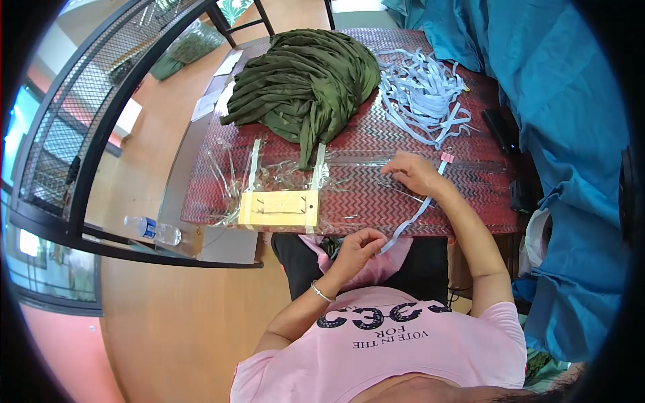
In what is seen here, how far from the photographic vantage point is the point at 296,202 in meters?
0.469

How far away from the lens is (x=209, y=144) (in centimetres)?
62.7

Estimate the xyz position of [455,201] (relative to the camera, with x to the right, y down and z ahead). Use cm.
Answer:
(25.2, 0.9, 32.6)

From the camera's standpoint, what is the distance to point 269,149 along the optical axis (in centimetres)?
56.1

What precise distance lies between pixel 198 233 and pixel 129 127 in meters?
2.468

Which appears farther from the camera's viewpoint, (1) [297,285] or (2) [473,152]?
(1) [297,285]

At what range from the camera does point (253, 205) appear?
0.492 metres

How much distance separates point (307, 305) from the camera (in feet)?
1.205

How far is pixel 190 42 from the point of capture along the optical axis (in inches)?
65.21

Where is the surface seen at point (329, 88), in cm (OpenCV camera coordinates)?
(2.4, -25.4, 43.6)

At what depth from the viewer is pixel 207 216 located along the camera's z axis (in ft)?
1.771

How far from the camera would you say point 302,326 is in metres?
0.353

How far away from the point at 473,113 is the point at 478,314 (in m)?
0.542

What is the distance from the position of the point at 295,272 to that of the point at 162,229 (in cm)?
46.9

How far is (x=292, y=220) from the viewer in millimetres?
465

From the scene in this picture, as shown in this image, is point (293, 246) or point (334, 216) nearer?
point (334, 216)

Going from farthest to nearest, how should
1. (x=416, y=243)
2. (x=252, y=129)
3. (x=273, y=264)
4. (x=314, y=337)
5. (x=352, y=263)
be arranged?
(x=273, y=264)
(x=252, y=129)
(x=416, y=243)
(x=352, y=263)
(x=314, y=337)

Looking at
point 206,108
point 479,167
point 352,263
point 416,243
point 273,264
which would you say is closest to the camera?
point 352,263

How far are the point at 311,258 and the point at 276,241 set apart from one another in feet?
0.391

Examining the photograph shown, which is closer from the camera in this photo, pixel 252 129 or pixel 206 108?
pixel 252 129

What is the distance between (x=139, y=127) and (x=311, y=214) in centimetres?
265.8

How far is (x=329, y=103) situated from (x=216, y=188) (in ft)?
1.308

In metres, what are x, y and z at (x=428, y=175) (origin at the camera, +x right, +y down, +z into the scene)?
(0.206, -0.041, 0.354)
